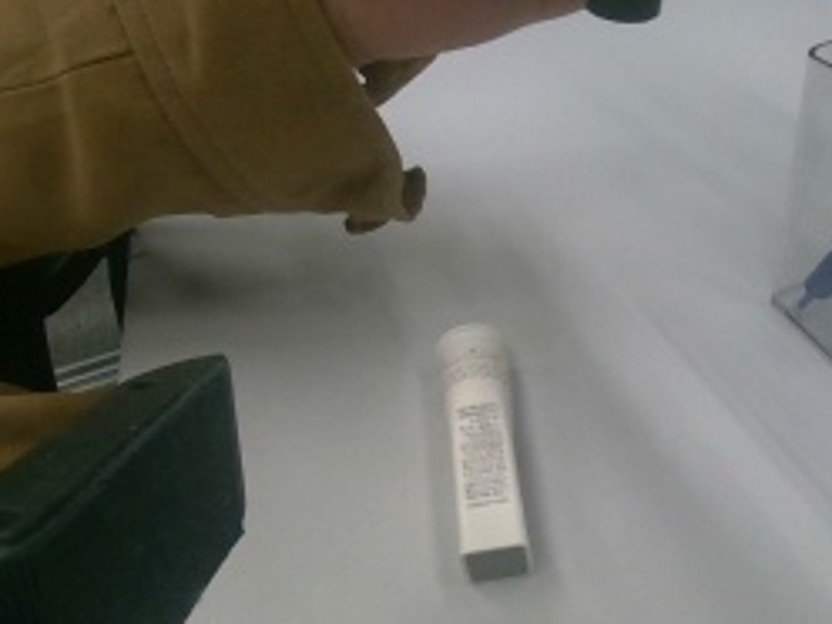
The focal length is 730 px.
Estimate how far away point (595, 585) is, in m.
0.21
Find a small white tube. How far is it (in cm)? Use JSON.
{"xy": [471, 347], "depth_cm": 25.6}
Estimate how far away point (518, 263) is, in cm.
33.1
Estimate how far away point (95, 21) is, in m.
0.23
